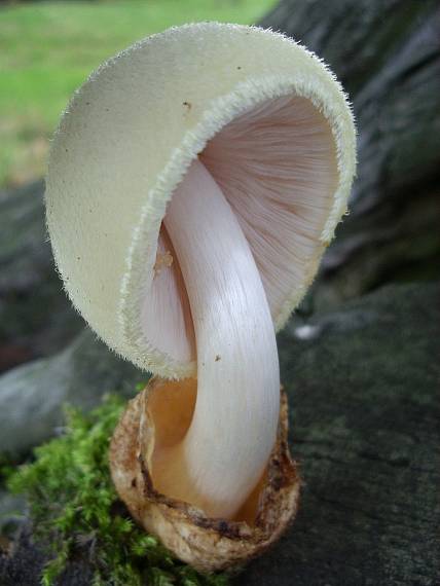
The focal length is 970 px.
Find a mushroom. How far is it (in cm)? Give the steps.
Pixel: (202, 265)
Edge pixels: (202, 565), (206, 23)
Apparent size = √((206 − 202)² + (565 − 23)²) = 542 px
Real size ≈ 16.7 cm
Distance from the camera = focal length × real size / apparent size = 970 × 16.7 / 542 = 29.9 cm
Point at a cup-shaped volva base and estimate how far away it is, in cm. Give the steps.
Pixel: (180, 516)
Edge pixels: (120, 419), (268, 545)
Apparent size = √((268 − 120)² + (545 − 419)²) = 194 px
Real size ≈ 6.2 cm
Distance from the camera = focal length × real size / apparent size = 970 × 6.2 / 194 = 31.0 cm
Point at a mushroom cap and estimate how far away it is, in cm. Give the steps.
Pixel: (156, 155)
Edge pixels: (82, 313), (258, 29)
Apparent size = √((258 − 82)² + (313 − 29)²) = 334 px
Real size ≈ 9.3 cm
Distance from the camera = focal length × real size / apparent size = 970 × 9.3 / 334 = 27.0 cm
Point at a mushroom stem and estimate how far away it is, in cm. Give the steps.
Pixel: (220, 357)
Edge pixels: (198, 162), (226, 517)
Apparent size = √((226 − 198)² + (517 − 162)²) = 356 px
Real size ≈ 11.0 cm
Distance from the camera = focal length × real size / apparent size = 970 × 11.0 / 356 = 30.0 cm
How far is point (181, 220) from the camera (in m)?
0.296
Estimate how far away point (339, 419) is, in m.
0.372
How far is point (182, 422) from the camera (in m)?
0.337
